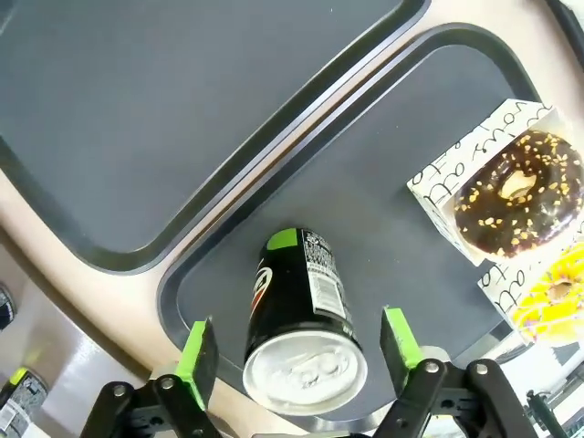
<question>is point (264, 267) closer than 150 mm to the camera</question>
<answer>nope</answer>
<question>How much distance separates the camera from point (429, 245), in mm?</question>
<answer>approx. 239 mm</answer>
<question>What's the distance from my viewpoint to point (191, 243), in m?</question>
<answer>approx. 0.228 m</answer>
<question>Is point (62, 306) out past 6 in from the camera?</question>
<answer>yep</answer>
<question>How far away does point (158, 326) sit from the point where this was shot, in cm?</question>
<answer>approx. 25.8 cm</answer>
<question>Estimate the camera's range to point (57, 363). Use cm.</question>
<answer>approx. 27.3 cm</answer>
